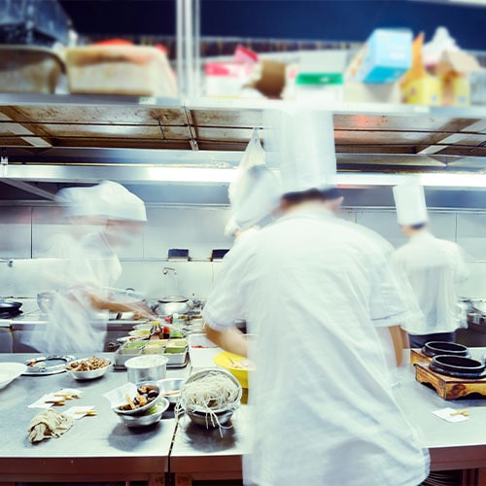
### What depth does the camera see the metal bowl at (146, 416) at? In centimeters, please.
Roughly 173 cm.

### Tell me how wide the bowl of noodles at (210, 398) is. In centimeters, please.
Roughly 20 cm.

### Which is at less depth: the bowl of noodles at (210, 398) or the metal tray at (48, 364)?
The bowl of noodles.

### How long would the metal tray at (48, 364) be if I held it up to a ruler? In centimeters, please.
Roughly 25 cm.

